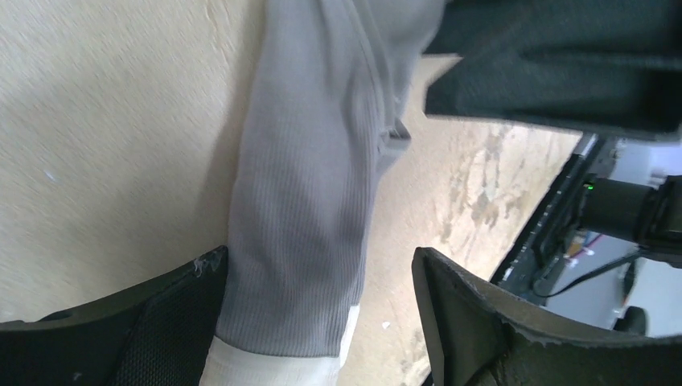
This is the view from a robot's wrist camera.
[request] Determine if the end effector, advanced 80 mm along its pointing direction, would still be short of the ribbed grey fabric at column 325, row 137.
[reply] No.
